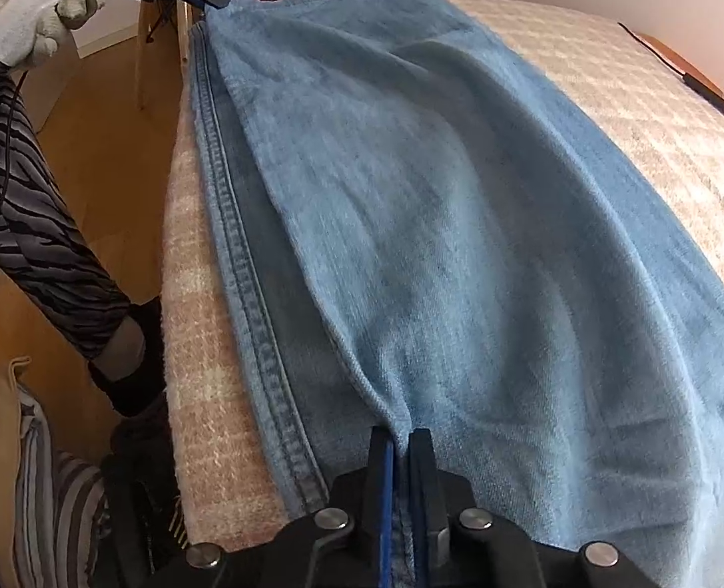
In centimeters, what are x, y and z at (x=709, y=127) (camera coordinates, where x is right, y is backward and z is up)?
(31.9, -25.8, 16.8)

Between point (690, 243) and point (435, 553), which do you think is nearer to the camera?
point (435, 553)

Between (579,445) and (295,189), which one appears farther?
(295,189)

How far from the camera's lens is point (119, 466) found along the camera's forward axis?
327 mm

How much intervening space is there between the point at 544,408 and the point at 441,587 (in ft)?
0.253

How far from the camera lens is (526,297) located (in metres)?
0.146

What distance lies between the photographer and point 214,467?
12.1 cm

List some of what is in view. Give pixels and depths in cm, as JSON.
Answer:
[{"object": "beige checked cover", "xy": [721, 188], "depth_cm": 20.8}]

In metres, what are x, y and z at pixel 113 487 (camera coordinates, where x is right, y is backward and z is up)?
(-0.239, -0.304, -0.174)

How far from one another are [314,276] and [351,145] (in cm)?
7.9

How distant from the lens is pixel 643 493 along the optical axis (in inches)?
4.22

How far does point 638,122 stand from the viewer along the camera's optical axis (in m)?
0.239

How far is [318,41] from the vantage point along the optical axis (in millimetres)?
250

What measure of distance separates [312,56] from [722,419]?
31.0 centimetres

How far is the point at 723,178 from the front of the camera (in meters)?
0.216

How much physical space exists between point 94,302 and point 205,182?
0.313 m

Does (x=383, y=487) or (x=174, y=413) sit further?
(x=174, y=413)

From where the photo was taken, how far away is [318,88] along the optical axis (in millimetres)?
221
